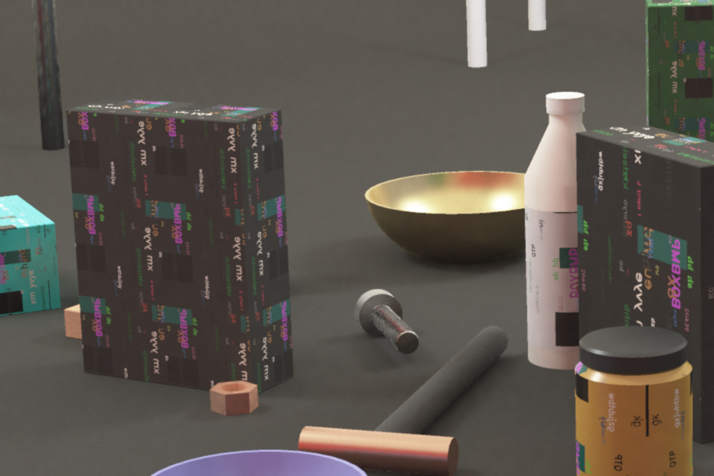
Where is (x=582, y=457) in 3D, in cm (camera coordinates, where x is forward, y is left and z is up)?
(151.0, -15.2, -14.8)

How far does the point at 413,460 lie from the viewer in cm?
154.8

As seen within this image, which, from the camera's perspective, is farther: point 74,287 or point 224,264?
point 74,287

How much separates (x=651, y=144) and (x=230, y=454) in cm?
40.2

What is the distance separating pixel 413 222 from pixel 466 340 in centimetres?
23.6

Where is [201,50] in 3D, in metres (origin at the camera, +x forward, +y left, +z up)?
(3.592, 0.249, 0.301)

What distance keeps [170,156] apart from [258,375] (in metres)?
0.18

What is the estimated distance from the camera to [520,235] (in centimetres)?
210.6

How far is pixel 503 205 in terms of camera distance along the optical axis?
7.357ft

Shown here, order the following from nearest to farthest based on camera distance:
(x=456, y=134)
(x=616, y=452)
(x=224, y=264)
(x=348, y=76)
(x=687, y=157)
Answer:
1. (x=616, y=452)
2. (x=687, y=157)
3. (x=224, y=264)
4. (x=456, y=134)
5. (x=348, y=76)

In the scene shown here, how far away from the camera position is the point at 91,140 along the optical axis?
1.78 m

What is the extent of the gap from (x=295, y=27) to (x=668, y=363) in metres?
2.40

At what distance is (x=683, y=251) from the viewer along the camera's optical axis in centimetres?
158.5

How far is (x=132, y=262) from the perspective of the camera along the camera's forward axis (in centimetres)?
178.3

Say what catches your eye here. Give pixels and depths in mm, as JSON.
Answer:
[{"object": "box", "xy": [181, 242], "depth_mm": 1753}, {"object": "bolt", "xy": [385, 320], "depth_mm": 1858}]

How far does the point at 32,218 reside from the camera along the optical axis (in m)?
2.04

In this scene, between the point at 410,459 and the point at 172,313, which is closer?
the point at 410,459

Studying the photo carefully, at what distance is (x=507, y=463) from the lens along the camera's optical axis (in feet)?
5.17
